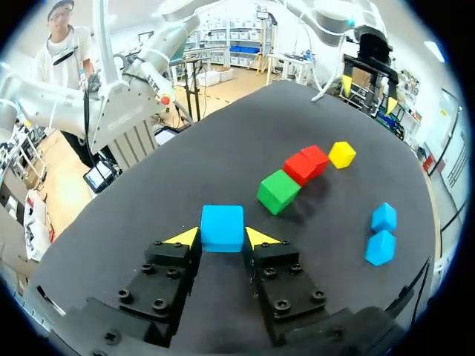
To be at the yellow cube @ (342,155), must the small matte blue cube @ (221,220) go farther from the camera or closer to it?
farther
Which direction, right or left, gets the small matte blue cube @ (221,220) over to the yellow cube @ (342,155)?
right
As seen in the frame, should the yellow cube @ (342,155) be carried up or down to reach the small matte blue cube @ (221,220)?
down
